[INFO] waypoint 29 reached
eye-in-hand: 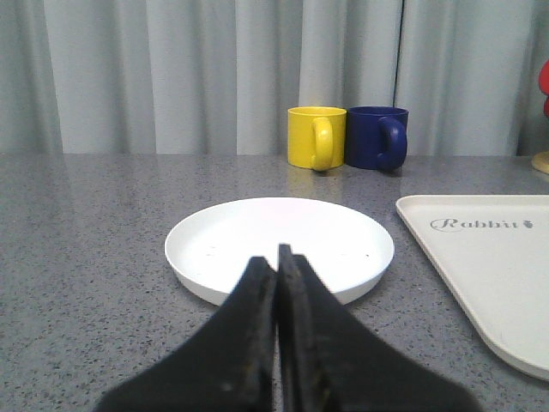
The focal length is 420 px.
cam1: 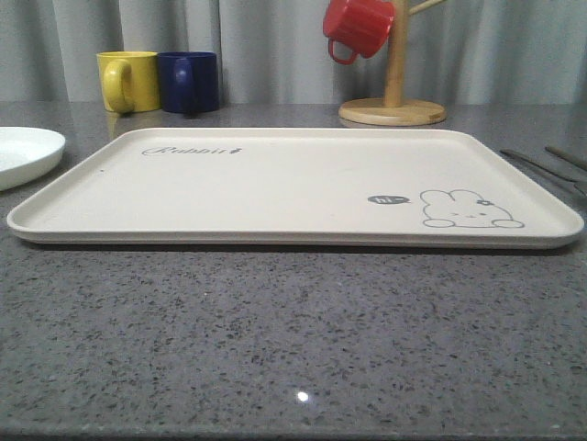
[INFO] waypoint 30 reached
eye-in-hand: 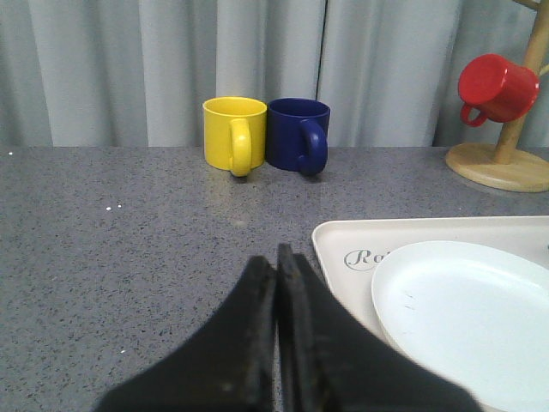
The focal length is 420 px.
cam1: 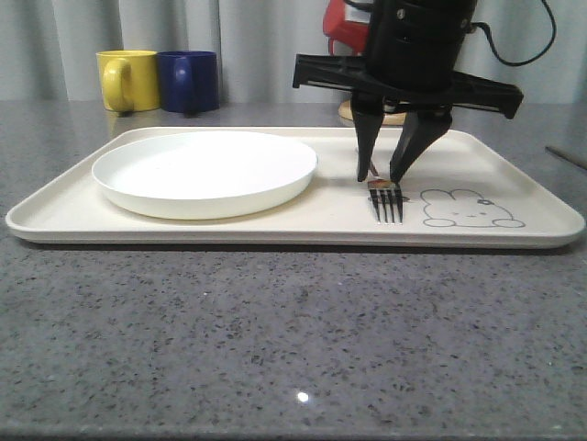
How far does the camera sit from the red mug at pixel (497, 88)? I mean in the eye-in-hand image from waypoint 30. Approximately 50.3 centimetres.
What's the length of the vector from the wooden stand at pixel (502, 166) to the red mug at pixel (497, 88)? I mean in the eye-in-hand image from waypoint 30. Roughly 15.1 centimetres in a straight line.
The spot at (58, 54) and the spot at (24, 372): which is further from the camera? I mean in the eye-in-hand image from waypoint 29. That would be the spot at (58, 54).
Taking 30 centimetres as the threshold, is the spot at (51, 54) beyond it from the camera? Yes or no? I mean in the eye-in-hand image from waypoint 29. yes
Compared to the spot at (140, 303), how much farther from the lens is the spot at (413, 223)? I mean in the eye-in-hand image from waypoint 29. 12.5 centimetres, approximately.
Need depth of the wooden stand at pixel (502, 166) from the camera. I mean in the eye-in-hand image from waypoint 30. Estimated at 60.9 centimetres.
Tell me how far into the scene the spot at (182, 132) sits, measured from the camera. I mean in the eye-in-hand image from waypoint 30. 64.7 centimetres.
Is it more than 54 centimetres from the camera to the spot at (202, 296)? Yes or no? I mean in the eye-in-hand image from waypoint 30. no
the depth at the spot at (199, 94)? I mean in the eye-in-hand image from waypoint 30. Around 64.5 centimetres.
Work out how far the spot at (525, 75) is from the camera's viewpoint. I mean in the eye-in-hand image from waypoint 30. That's 51.3 centimetres.
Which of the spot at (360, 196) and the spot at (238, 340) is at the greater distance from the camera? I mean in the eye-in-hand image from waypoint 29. I think the spot at (360, 196).
